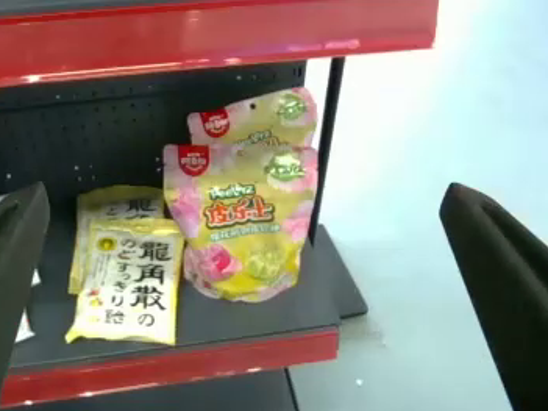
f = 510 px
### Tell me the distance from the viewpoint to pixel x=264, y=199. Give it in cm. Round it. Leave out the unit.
59

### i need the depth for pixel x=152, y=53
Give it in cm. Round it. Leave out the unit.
32

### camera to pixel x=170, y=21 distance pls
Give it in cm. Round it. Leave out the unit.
31

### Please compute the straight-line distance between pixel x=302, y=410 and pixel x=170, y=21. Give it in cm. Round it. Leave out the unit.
100

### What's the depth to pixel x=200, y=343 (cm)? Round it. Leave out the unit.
62

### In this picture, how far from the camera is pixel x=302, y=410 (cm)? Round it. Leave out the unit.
114

